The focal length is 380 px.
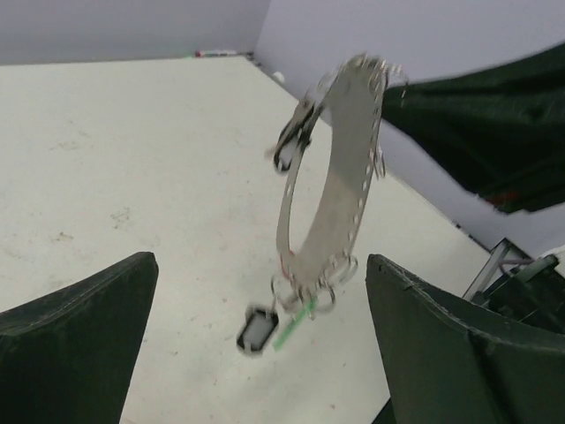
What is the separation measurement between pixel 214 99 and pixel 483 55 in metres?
0.492

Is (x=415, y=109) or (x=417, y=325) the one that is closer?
(x=417, y=325)

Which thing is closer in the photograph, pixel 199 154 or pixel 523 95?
pixel 523 95

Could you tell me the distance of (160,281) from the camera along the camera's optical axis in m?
0.410

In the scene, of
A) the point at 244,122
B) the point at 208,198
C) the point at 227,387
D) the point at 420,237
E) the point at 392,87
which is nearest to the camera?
the point at 392,87

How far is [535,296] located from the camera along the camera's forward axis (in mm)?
415

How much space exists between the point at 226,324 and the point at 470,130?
0.990 feet

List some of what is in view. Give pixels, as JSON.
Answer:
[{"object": "keyring", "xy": [334, 177]}, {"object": "green tag", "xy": [294, 322]}, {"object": "small dark-rimmed tag", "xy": [257, 329]}]

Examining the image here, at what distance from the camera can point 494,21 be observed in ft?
2.149

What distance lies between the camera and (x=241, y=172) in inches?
23.69

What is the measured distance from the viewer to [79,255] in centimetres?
39.6

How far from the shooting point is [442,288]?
0.580 meters

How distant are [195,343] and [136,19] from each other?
634mm

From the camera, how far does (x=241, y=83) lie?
0.828m

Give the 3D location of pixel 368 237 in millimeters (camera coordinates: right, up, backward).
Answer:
(134, -40, -601)

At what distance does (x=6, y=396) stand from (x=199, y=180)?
0.498m

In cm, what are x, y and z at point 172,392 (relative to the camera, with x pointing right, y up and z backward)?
(-9.8, -16.1, -33.5)

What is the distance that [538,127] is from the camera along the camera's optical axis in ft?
0.580
